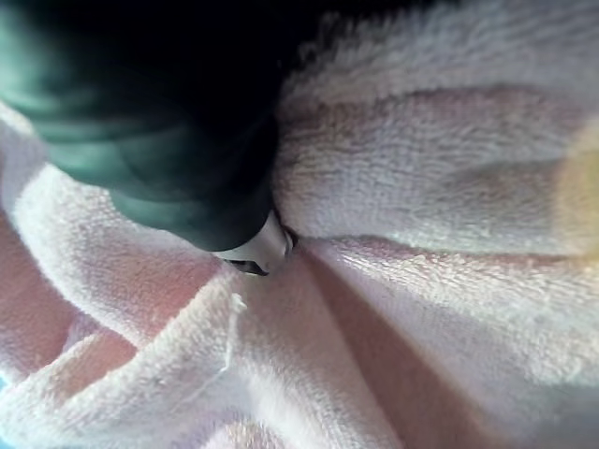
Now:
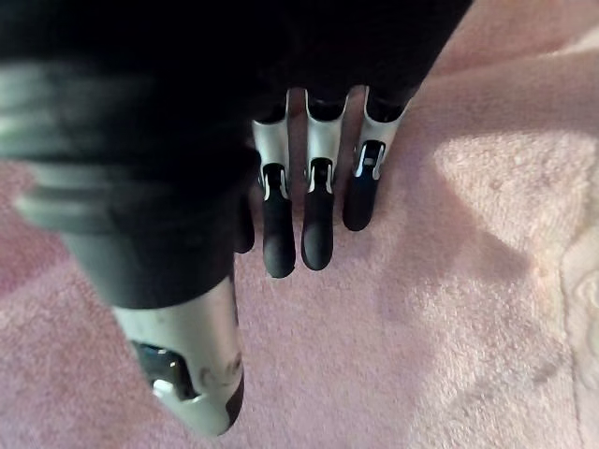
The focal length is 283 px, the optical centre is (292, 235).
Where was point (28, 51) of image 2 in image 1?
on the gripper
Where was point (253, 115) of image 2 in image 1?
on the gripper
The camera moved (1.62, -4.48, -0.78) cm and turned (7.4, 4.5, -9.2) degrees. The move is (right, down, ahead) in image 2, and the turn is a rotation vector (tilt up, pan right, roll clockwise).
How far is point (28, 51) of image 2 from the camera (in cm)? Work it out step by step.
Same point in image 1: it moves with the camera, so can't triangulate
Estimated depth: about 3.4 cm
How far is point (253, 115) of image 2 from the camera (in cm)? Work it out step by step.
Same point in image 1: it moves with the camera, so can't triangulate
Estimated depth: about 6.1 cm
